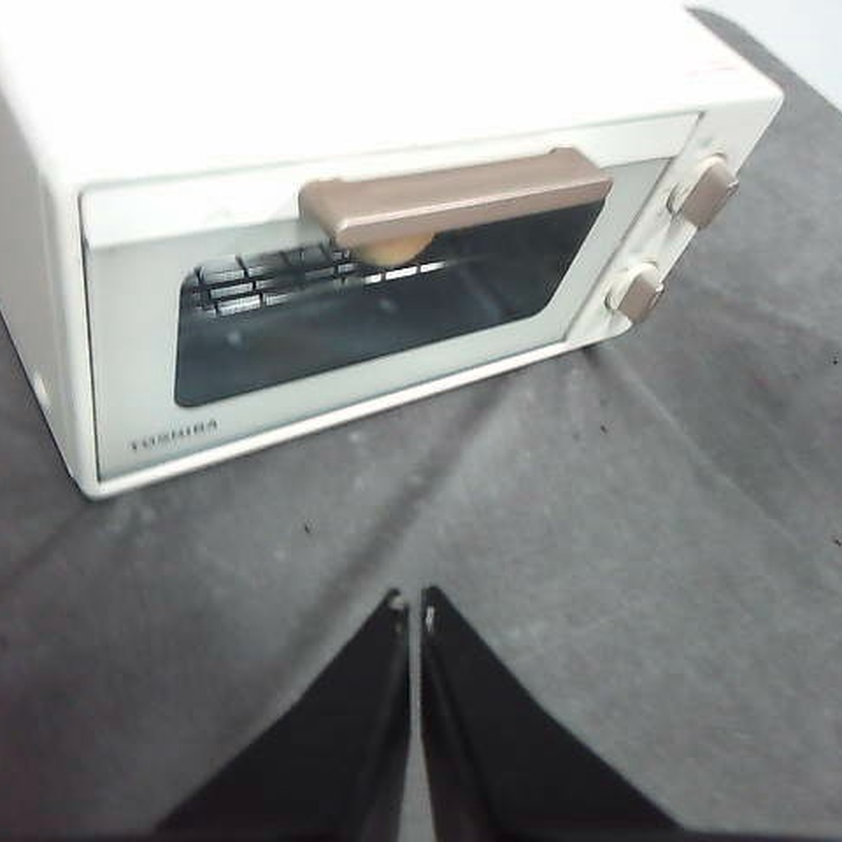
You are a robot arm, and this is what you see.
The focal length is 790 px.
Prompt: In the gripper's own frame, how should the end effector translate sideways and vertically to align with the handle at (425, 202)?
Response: Shift 0.3 cm right and 4.5 cm up.

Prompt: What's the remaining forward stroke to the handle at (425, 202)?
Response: 18.5 cm in the pointing direction.

